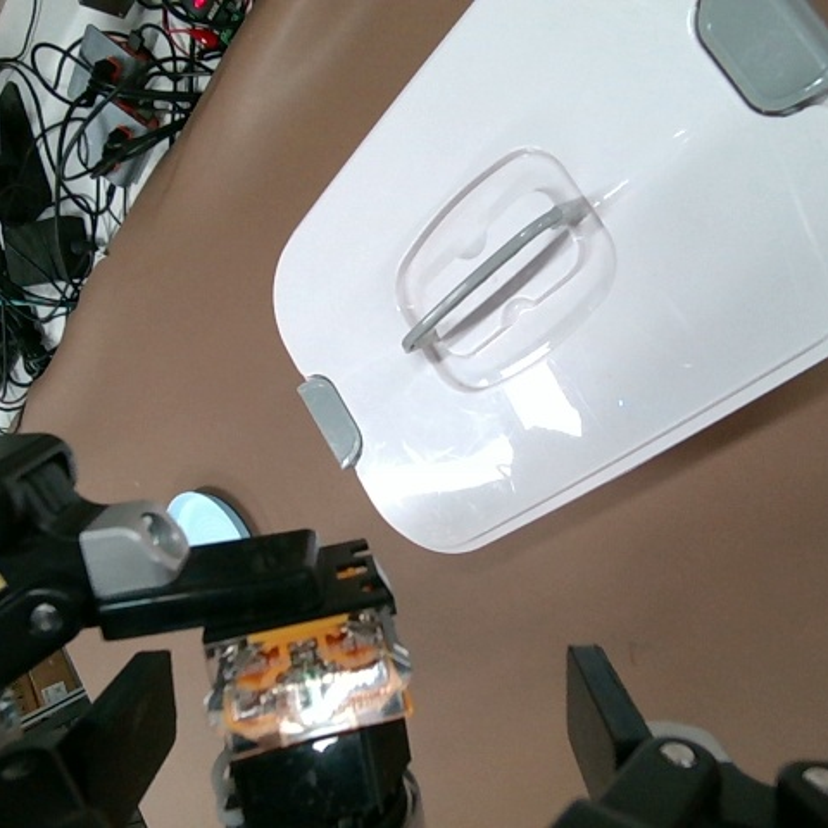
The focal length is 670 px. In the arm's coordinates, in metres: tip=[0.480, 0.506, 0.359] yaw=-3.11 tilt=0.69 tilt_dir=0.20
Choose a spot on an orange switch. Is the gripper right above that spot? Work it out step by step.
Orange switch: pixel (311, 677)
Where the gripper would land: (662, 457)
Gap right in the picture ≈ -0.027 m
Gap up in the picture ≈ -0.018 m
Picture right, in the arm's axes = (cos(yaw), sin(yaw)) = (cos(-3.11), sin(-3.11)) = (-1.000, -0.032)
Picture up, in the arm's axes = (-sin(yaw), cos(yaw)) = (0.032, -1.000)
Move = gap right * picture right + gap up * picture up = -0.027 * (-1.000, -0.032) + (-0.018) * (0.032, -1.000) = (0.026, 0.019) m
Goal = tip + move = (0.480, 0.506) + (0.026, 0.019) = (0.506, 0.525) m
Distance to move = sqrt(0.026^2 + 0.019^2) = 0.032 m
Lined up (within 0.02 m)? 0.032 >= 0.02, so no
